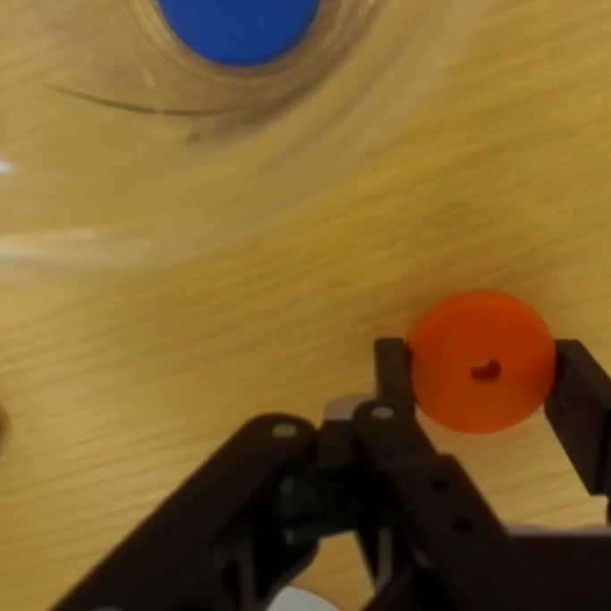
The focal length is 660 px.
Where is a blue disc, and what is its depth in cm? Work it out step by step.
Location: (240, 8)
Edge pixels: (164, 15), (315, 15)
Span in pixels = 315 − 164 = 151 px
Real span ≈ 3.6 cm
Depth = focal length × real span ÷ span in pixels = 660 × 3.6 ÷ 151 = 15.7 cm
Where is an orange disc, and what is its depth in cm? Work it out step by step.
Location: (484, 356)
Edge pixels: (476, 293), (490, 431)
Span in pixels = √((490 − 476)² + (431 − 293)²) = 139 px
Real span ≈ 3.7 cm
Depth = focal length × real span ÷ span in pixels = 660 × 3.7 ÷ 139 = 17.6 cm
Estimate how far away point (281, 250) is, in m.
0.180
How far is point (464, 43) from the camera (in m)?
0.163
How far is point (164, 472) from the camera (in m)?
0.201
